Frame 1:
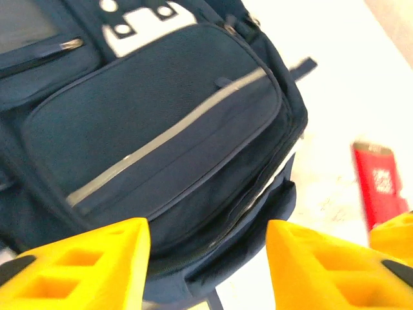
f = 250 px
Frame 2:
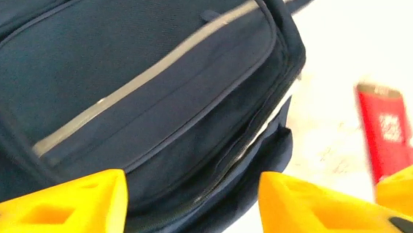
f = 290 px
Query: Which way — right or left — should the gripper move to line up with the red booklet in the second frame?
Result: Right.
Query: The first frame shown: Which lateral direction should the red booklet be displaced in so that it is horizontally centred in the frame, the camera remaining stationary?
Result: Left.
